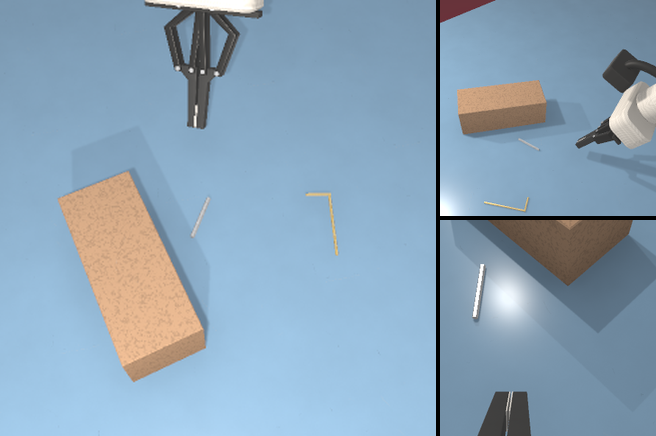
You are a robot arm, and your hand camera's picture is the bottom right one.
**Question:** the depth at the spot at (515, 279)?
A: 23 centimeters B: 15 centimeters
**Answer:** A

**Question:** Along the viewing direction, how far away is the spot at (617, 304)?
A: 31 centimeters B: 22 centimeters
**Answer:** B

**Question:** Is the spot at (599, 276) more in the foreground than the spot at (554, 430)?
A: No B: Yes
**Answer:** A

